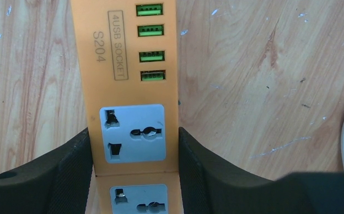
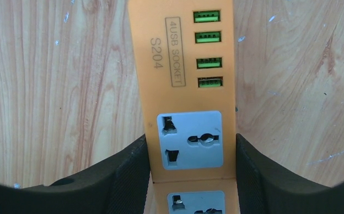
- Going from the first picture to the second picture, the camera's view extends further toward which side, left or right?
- left
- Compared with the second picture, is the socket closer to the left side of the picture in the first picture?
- yes
